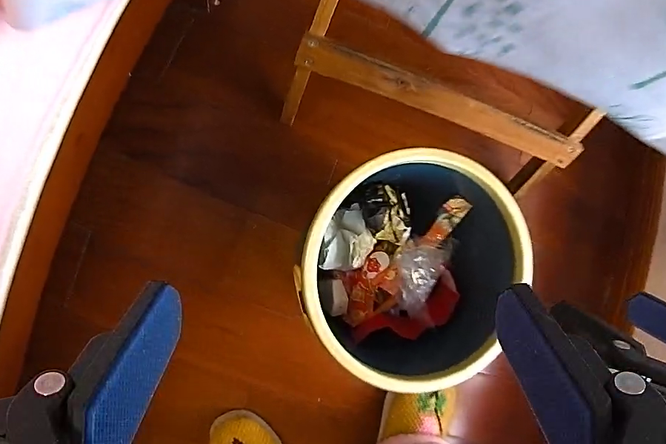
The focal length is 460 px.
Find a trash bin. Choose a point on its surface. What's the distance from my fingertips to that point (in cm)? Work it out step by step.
Where the fingertips would meet: at (337, 290), depth ≈ 13.1 cm
Trash bin: at (493, 253), depth ≈ 48.8 cm
Ahead = object depth − fingertip depth = 48.8 − 13.1 = 35.7 cm
Right of the fingertips ≈ 17.5 cm
Down from the fingertips ≈ 5.7 cm
Total distance = √(ahead² + right² + down²) = √(35.7² + 17.5² + 5.7²) = 40.2 cm
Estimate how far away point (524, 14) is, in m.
0.165
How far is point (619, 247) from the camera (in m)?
0.781
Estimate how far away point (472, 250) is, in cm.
52.0
